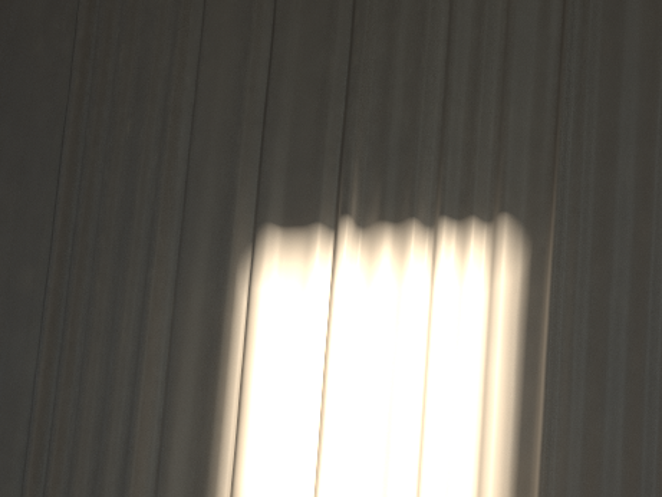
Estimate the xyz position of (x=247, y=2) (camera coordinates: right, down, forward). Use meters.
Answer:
(-0.59, -1.67, 9.35)

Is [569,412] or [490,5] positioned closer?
[569,412]

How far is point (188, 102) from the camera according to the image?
9283mm

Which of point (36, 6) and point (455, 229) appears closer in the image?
point (455, 229)

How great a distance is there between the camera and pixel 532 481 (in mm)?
7572

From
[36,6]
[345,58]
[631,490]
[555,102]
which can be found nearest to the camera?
[631,490]

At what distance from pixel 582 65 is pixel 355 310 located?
6.73 feet

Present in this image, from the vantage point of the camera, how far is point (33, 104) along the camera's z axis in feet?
31.6

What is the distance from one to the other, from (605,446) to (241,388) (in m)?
2.36

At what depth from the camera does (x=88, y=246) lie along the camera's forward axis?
9.10m

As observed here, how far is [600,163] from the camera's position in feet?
26.8

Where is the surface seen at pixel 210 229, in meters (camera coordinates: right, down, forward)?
(-0.83, -0.13, 8.84)

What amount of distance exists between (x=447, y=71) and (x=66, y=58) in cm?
287

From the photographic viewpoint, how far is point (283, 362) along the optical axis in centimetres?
834

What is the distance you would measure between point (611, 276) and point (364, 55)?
2.27m

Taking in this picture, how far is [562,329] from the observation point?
789 cm

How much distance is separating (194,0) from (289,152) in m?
1.48

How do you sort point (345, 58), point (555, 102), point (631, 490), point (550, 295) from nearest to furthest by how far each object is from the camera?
point (631, 490), point (550, 295), point (555, 102), point (345, 58)

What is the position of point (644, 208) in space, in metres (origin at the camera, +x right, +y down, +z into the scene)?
(1.88, -0.21, 7.97)

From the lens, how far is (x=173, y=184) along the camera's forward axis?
906cm

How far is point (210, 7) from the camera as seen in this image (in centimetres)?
940

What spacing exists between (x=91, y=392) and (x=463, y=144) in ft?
9.77

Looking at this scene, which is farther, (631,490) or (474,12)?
(474,12)
